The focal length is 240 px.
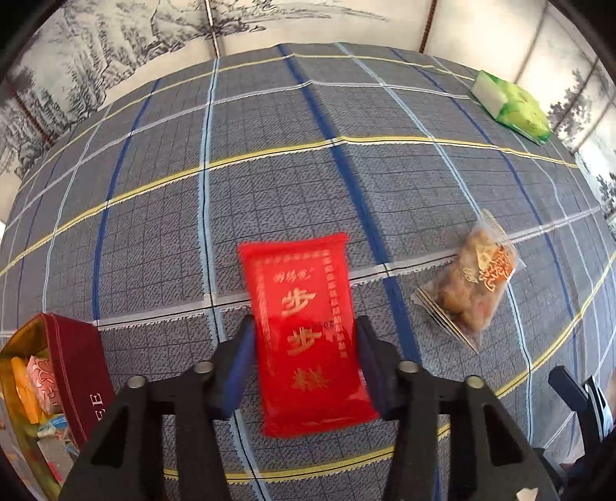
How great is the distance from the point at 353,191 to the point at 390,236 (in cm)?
4.1

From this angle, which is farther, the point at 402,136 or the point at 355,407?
the point at 402,136

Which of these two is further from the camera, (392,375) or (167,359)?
(167,359)

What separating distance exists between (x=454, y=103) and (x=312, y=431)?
0.377 metres

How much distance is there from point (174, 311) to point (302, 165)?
133 mm

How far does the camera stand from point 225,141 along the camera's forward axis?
177 mm

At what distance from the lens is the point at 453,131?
0.192 meters

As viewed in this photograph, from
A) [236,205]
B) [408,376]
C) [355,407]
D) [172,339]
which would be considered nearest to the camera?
[408,376]

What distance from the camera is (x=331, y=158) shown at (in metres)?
0.168

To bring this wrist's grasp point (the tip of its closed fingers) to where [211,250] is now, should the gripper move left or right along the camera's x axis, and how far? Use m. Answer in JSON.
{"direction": "left", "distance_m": 0.059}

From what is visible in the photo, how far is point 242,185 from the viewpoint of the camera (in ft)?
0.521

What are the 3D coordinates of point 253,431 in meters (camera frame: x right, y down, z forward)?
(-0.029, 0.093, 0.104)

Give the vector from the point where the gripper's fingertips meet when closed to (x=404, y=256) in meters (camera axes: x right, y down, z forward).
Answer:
(0.062, -0.038, 0.009)

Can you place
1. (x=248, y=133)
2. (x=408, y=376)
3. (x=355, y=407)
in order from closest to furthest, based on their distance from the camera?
(x=408, y=376)
(x=355, y=407)
(x=248, y=133)

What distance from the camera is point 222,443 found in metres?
0.100

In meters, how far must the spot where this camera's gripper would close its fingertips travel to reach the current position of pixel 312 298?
0.024

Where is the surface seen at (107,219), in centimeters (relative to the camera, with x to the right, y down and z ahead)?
(-17.5, -3.8, 15.2)

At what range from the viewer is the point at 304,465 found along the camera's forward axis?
0.317ft

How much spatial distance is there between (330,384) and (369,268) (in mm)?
70

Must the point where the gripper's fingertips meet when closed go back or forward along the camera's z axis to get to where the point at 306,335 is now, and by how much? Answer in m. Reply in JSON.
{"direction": "back", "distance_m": 0.022}

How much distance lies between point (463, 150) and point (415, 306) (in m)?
0.175

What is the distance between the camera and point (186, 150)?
0.175 meters

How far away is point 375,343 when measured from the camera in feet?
0.301

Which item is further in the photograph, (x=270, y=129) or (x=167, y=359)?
(x=270, y=129)

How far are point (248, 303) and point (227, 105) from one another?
0.205 meters

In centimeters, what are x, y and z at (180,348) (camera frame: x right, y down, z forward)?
(-7.5, 5.1, 12.0)

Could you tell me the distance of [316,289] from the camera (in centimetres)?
11.5
